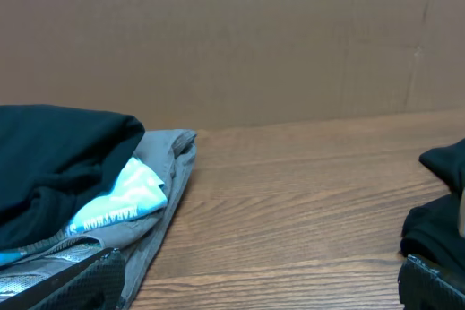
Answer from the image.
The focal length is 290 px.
Prompt: Which way is the dark fabric at <55, 150>, left or right of the gripper jaws? Reply in plain English.
Response: The answer is left.

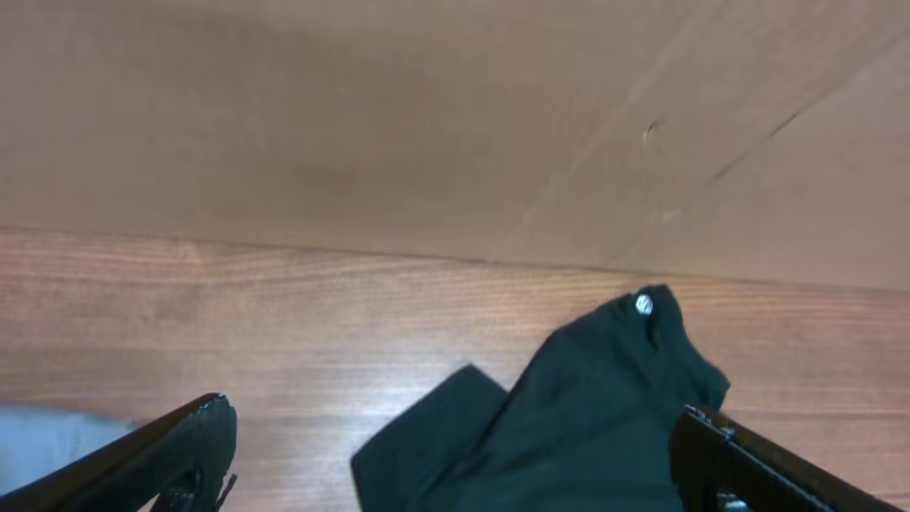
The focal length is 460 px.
Prompt: Which way is the dark fabric at <558, 447>, left or right of the gripper jaws? Reply in plain English.
Response: The answer is right.

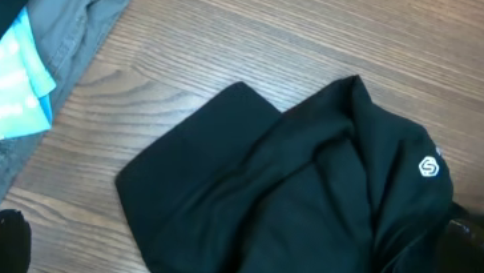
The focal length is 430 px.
Prompt: Which way is the dark fabric at <286, 209>, left or right of the gripper jaws? Reply in plain English.
Response: The answer is right.

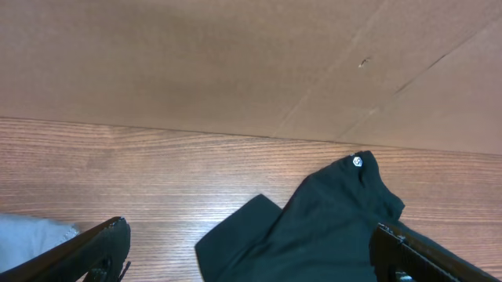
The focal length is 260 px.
Prompt: Which way is the dark fabric at <302, 244>, left or right of the gripper jaws? Reply in plain English.
Response: The answer is right.

